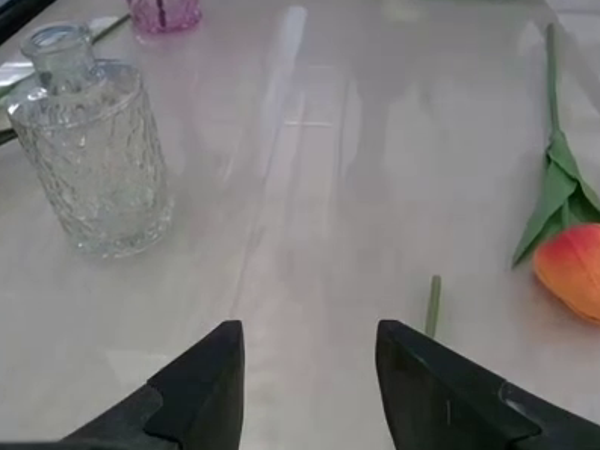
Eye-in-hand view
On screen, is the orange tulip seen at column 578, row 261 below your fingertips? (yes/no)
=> no
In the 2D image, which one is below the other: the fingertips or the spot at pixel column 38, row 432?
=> the spot at pixel column 38, row 432
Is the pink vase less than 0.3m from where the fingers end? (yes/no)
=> no
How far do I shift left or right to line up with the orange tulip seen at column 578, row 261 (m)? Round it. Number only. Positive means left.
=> -0.12
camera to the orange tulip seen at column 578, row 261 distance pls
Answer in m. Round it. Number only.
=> 0.21
